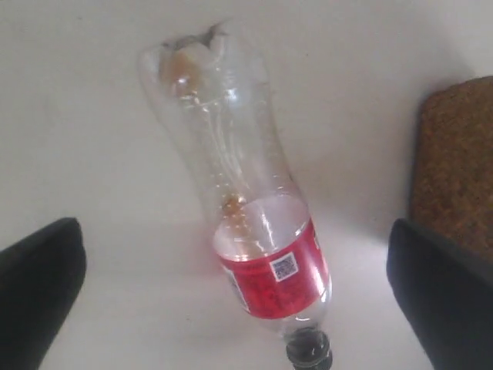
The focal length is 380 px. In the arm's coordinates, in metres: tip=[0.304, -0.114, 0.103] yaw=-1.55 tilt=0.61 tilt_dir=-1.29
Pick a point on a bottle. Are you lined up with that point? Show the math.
Bottle: pixel (204, 81)
Where the gripper would land if lowered vertically: (124, 182)
Offset right in the picture ≈ 0.056 m
Offset up in the picture ≈ 0.060 m
Picture right, in the arm's axes = (cos(yaw), sin(yaw)) = (cos(-1.55), sin(-1.55)) = (0.021, -1.000)
Picture up, in the arm's axes = (-sin(yaw), cos(yaw)) = (1.000, 0.021)
Move = offset right × picture right + offset up × picture up = 0.056 × (0.021, -1.000) + 0.060 × (1.000, 0.021) = (0.061, -0.055) m
Target = tip + move = (0.304, -0.114) + (0.061, -0.055) = (0.365, -0.169) m
Distance to move = √(0.061² + (-0.055)²) = 0.082 m
Lined up (within 0.02 m)? 0.082 ≥ 0.02, so no
